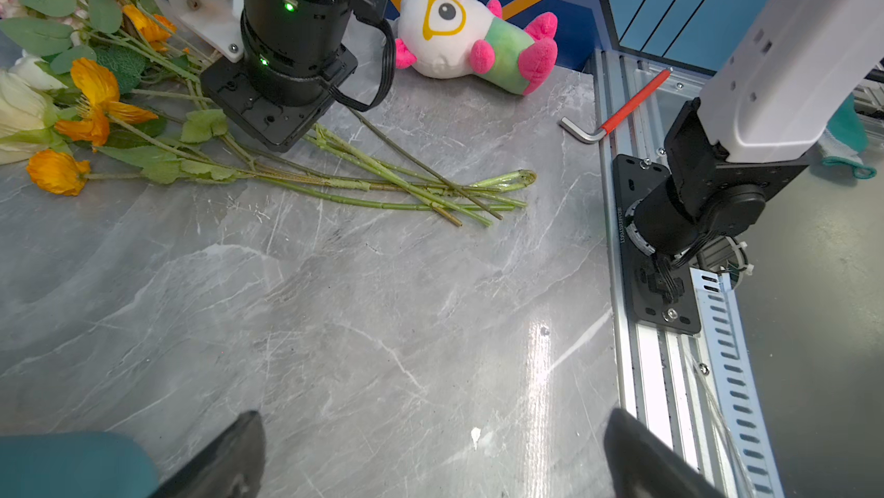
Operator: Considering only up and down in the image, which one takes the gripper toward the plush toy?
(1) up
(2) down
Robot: 1
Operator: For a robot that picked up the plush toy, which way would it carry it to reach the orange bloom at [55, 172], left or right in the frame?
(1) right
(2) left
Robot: 2
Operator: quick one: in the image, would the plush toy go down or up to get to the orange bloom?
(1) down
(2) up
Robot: 1
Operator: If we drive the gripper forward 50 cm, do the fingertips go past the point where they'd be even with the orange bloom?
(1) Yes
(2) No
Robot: 1
